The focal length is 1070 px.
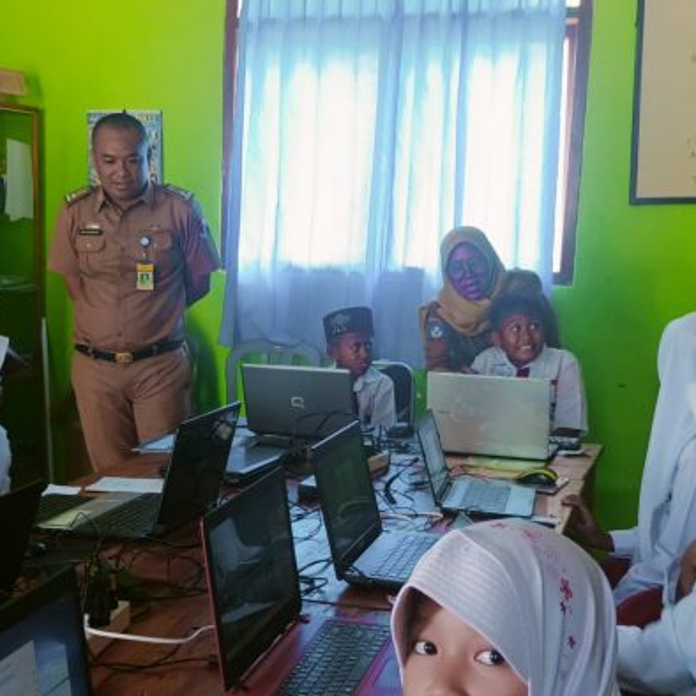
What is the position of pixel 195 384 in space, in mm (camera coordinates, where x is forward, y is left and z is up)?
(4779, 686, -164)

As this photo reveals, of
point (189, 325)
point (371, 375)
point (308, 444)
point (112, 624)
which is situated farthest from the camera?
point (189, 325)

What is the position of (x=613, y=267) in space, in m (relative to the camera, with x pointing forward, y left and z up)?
(4.24, -1.04, 0.31)

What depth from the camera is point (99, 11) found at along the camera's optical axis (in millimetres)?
4796

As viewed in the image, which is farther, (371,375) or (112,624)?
(371,375)

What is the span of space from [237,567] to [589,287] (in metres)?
2.99

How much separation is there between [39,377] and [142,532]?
2809mm

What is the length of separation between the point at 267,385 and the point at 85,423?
1.44 meters

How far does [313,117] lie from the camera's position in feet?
14.6

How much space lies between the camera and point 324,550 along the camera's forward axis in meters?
2.25

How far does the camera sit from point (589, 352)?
430 cm

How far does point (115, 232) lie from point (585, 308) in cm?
188

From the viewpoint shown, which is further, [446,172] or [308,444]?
[446,172]

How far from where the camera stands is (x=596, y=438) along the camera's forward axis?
430 centimetres

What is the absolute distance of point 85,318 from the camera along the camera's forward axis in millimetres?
4309

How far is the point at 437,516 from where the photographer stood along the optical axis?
255 centimetres

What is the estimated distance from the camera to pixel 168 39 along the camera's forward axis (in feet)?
15.5

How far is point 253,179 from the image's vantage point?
4.53 m

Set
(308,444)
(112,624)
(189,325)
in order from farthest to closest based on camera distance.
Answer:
(189,325) > (308,444) > (112,624)

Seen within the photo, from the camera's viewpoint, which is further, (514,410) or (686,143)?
(686,143)

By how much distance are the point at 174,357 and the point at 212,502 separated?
5.81ft

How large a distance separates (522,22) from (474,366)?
1333mm

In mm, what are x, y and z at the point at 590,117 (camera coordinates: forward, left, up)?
(4224, -938, 887)
